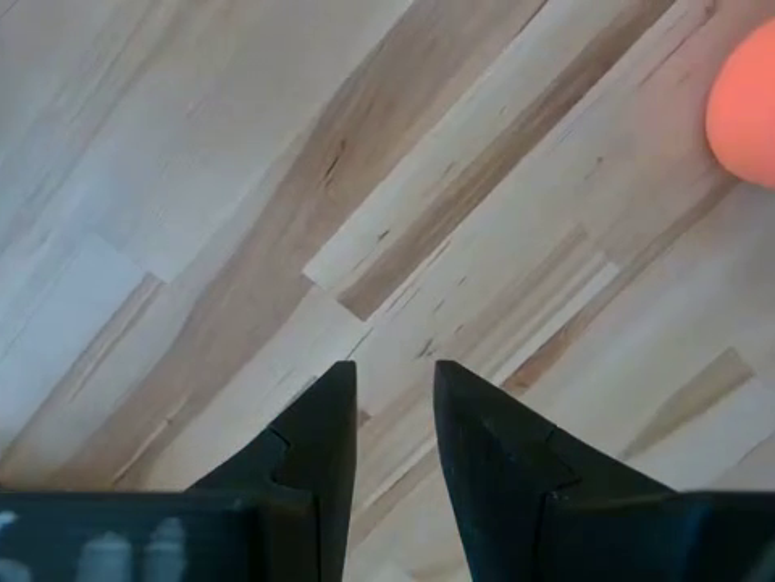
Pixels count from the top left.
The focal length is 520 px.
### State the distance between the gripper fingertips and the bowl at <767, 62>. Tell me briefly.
Around 23.3 centimeters, I'd say.

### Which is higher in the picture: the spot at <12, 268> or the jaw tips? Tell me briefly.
The spot at <12, 268> is higher in the picture.

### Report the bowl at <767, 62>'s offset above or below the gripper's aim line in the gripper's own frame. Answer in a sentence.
You'd move 7.4 centimeters up.

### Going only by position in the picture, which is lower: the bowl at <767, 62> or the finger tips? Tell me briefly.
The finger tips are lower in the picture.

